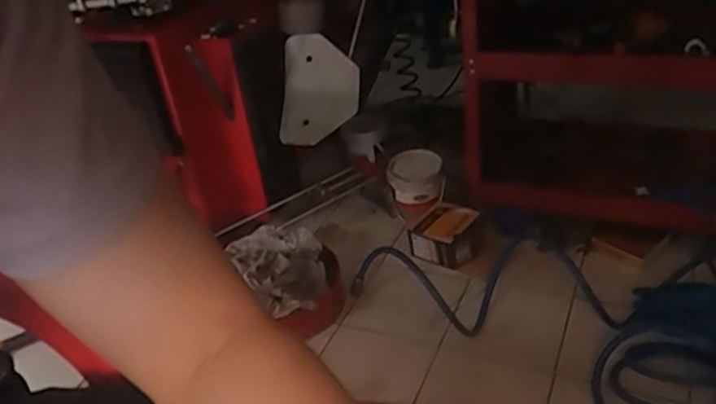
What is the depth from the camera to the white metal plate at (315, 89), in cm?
125.3
